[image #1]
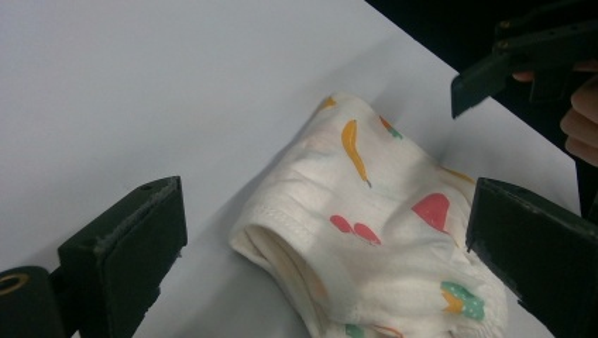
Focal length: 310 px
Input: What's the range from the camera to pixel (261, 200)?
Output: Approximately 0.123 meters.
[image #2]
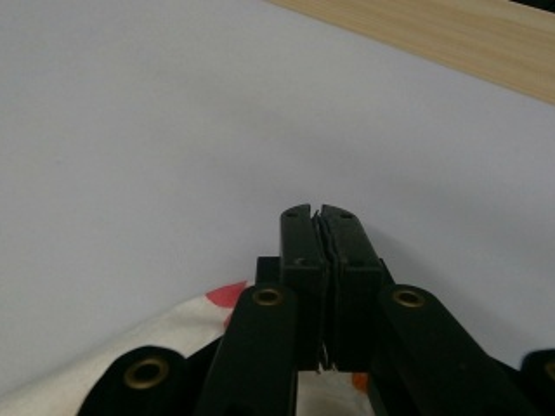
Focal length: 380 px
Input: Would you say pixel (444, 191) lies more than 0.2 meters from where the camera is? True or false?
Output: False.
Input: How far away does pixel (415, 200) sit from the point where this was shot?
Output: Approximately 0.135 meters.
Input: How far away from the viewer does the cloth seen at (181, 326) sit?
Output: Approximately 0.095 meters.
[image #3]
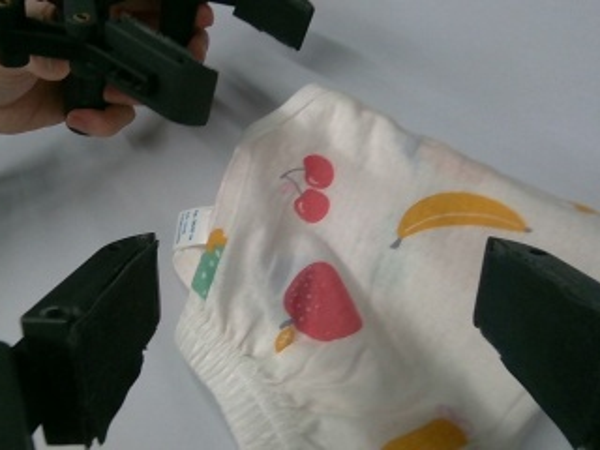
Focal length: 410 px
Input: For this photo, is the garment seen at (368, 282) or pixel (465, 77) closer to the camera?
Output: The garment seen at (368, 282).
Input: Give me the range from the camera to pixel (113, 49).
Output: Approximately 0.138 meters.
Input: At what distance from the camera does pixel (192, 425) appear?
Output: Approximately 0.167 meters.
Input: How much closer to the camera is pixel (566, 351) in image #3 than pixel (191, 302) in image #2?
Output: 0.026 meters.
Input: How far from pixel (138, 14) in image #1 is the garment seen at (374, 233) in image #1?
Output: Approximately 0.201 meters.
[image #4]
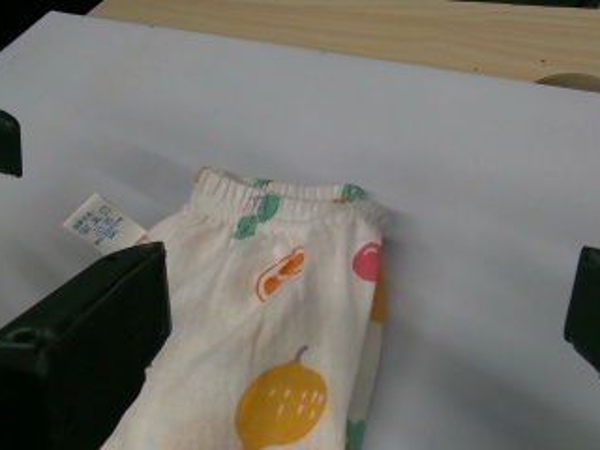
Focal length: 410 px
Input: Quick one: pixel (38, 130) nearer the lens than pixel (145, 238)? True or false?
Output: False.
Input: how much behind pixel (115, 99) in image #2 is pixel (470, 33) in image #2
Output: Approximately 0.039 meters.
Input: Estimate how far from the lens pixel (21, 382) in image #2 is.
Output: Approximately 0.113 meters.
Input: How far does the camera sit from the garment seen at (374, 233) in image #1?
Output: Approximately 0.154 meters.
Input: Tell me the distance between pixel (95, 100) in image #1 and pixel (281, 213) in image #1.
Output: Approximately 0.110 meters.
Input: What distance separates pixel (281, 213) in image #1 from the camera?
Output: Approximately 0.118 meters.
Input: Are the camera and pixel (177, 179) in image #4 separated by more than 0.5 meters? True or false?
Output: False.
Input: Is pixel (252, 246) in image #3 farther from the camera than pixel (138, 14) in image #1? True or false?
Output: False.
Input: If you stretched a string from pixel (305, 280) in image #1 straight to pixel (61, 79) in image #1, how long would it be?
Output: Approximately 0.150 meters.
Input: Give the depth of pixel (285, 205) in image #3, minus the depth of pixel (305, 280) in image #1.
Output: 0.048 meters.
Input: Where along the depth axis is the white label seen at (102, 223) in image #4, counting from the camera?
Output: Approximately 0.188 meters.
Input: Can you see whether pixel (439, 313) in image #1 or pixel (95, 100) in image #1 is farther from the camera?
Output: Pixel (95, 100) in image #1.
